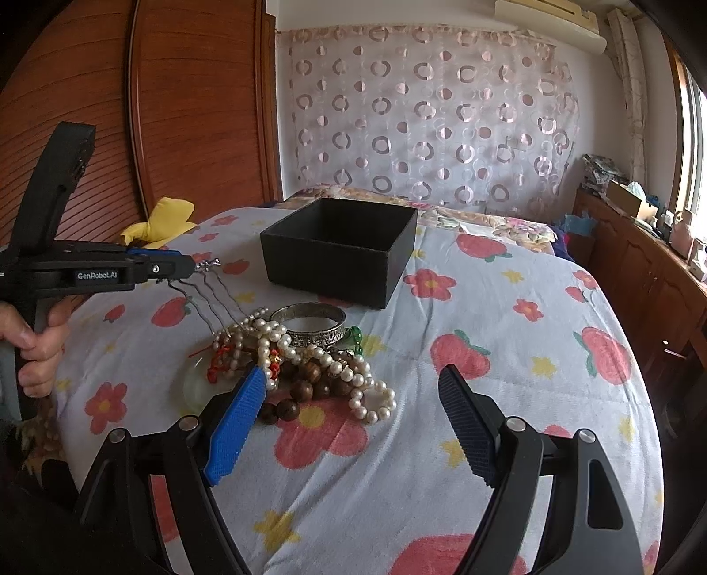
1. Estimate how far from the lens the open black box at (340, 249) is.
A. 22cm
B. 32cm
A
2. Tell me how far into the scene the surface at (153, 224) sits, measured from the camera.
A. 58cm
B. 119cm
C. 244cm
A
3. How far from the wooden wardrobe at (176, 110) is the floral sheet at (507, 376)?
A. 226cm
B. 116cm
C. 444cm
B
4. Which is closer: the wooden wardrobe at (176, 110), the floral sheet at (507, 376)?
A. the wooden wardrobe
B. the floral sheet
B
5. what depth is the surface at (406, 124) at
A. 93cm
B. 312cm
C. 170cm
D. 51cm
C
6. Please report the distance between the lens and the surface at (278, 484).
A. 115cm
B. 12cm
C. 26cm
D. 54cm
B
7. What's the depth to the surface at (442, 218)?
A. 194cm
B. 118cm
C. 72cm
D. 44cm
B
